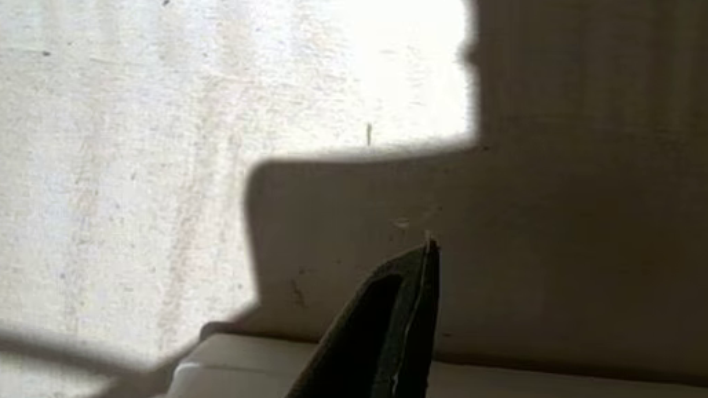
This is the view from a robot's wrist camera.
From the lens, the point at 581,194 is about 15 cm away.
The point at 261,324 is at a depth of 18 cm.
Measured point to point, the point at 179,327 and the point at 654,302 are 9 cm apart.
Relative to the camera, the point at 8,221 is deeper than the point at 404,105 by 2 cm.
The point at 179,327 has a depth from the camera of 18 cm.
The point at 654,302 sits 16 cm from the camera.
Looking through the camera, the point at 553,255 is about 16 cm away.
